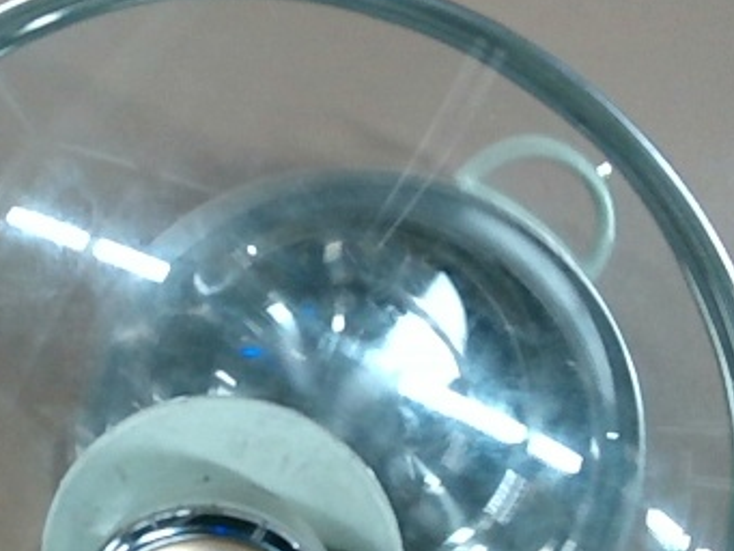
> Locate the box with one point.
I can't see the box here.
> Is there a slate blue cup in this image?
No.
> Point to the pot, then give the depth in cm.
[487, 379], 28.1 cm
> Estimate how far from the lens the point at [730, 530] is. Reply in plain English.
Roughly 21.3 cm.
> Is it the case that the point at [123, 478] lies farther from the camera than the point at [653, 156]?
No.
